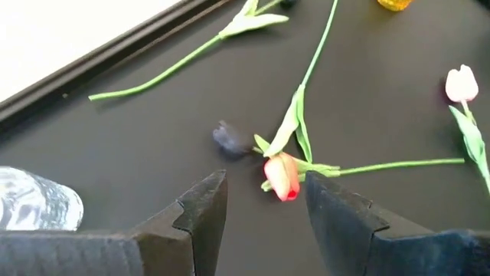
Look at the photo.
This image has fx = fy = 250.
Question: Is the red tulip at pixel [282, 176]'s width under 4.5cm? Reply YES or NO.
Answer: YES

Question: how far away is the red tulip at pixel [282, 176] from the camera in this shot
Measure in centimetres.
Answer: 25.2cm

